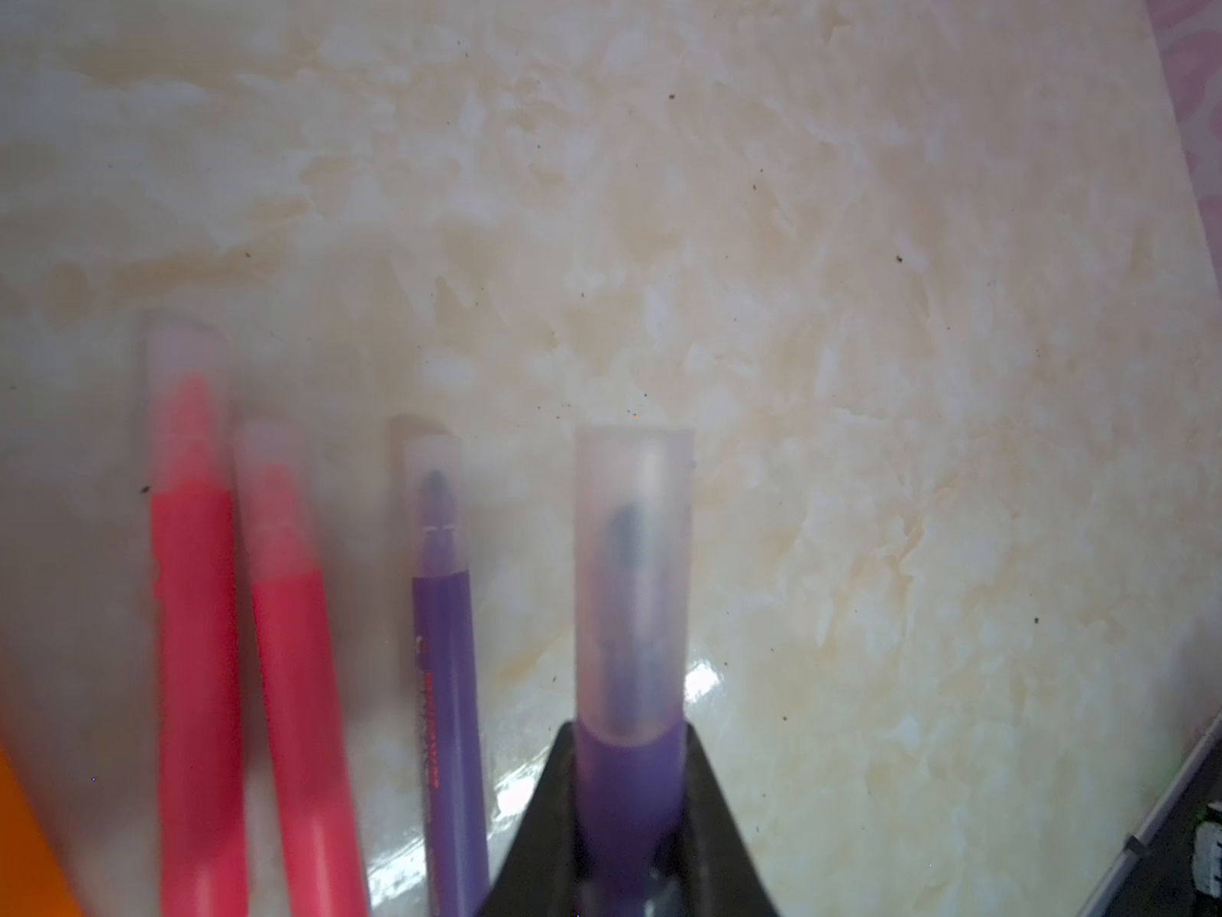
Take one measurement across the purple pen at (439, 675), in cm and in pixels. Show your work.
Real size ~ 1.4 cm
Opposite edges: (419, 677), (475, 674)
Size in pixels = sqrt((475 - 419)**2 + (677 - 674)**2) = 56 px
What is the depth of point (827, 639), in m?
0.21
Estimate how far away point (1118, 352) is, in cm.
33.2
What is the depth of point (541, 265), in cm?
17.1
